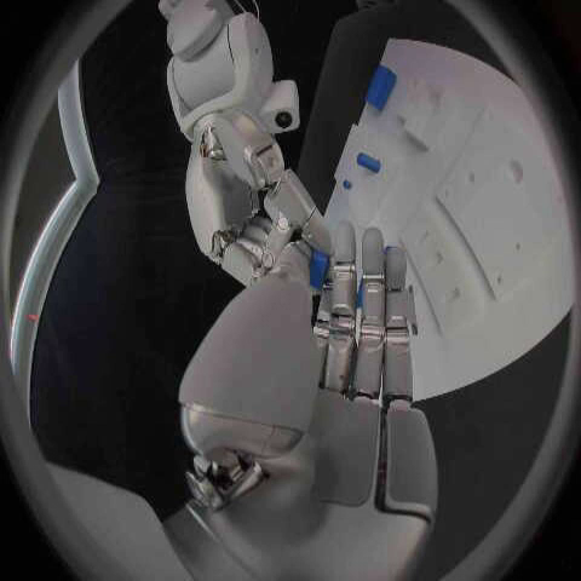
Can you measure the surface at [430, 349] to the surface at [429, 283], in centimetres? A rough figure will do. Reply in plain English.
That's roughly 6 cm.
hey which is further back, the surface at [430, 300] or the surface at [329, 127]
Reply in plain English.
The surface at [329, 127] is farther.
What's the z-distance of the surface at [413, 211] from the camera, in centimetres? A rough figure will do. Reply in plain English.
Roughly 16 cm from the viewpoint.
